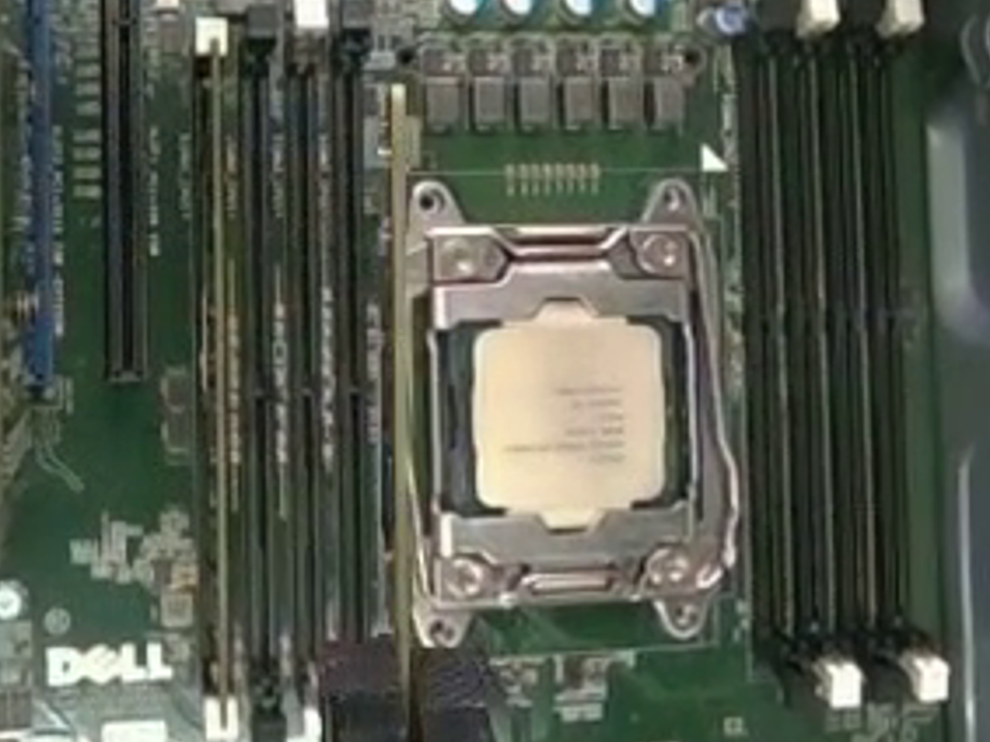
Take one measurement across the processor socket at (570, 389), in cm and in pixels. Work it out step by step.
Physical size ≈ 8.3 cm
Endpoints: (564, 227), (579, 605)
Size in the image = sqrt((579 - 564)^2 + (605 - 227)^2) = 378 px
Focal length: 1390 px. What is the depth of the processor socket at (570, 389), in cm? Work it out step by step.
Depth = focal length * physical size / size in the image = 1390 * 8.3 / 378 = 30.5 cm
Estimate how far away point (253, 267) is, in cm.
30.1
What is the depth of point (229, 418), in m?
0.299
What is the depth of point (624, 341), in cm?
30.6
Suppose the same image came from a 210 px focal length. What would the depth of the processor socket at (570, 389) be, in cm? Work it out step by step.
Depth = focal length * physical size / size in the image = 210 * 8.3 / 378 = 4.6 cm
